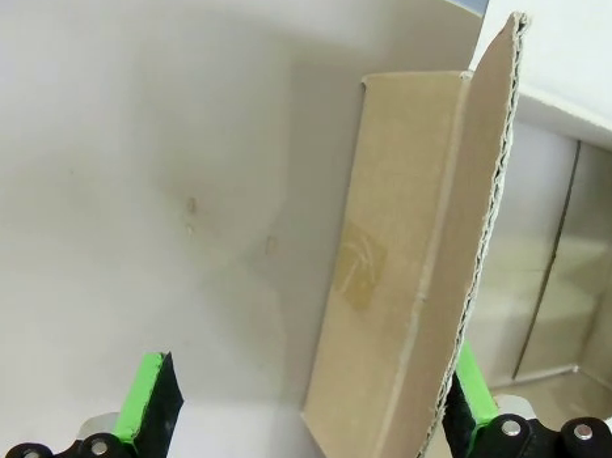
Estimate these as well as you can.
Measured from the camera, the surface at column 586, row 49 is 0.226 metres away.
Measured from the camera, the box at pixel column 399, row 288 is 0.245 metres away.
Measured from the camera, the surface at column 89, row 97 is 0.239 metres away.
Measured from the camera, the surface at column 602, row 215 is 0.426 metres away.
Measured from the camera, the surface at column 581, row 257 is 0.426 metres away.
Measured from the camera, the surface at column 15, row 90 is 0.221 metres away.
